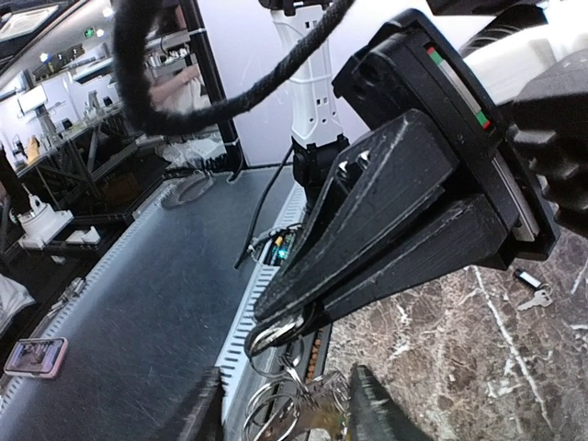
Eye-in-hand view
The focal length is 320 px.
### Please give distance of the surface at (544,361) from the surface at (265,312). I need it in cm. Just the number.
33.6

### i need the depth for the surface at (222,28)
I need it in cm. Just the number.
58.3

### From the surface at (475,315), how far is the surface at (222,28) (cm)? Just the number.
68.9

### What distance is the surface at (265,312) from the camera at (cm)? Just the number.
9.4

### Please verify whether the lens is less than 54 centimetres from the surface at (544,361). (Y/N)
Y

